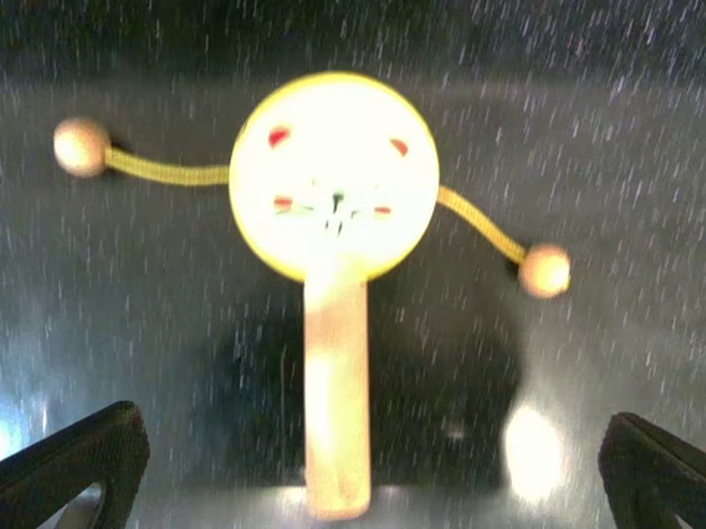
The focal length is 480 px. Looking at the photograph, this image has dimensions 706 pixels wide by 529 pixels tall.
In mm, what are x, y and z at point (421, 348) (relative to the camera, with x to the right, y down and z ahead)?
(19, 23, 130)

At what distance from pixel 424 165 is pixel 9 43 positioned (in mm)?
114

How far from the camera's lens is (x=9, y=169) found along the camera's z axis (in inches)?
5.12

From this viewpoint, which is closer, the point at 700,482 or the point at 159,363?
the point at 700,482

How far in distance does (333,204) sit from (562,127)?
0.227 ft

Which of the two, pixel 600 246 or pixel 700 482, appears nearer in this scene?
pixel 700 482

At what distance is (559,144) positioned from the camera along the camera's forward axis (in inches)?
5.18

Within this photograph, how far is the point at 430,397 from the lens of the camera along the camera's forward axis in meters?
0.130

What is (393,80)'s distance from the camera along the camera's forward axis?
131mm

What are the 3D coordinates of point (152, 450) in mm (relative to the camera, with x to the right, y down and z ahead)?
(-53, 49, 128)

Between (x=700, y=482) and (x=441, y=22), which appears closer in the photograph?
(x=700, y=482)

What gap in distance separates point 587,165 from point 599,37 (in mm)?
37

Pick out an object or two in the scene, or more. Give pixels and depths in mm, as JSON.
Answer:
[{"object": "rattle drum", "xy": [334, 182], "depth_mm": 117}, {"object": "wooden handle", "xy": [336, 397], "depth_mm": 110}]

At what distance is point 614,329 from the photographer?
5.15 inches

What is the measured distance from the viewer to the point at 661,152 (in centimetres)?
13.2

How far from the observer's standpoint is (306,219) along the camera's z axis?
0.384ft

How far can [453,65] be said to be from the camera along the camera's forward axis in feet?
0.432

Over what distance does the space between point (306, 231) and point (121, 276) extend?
53 millimetres
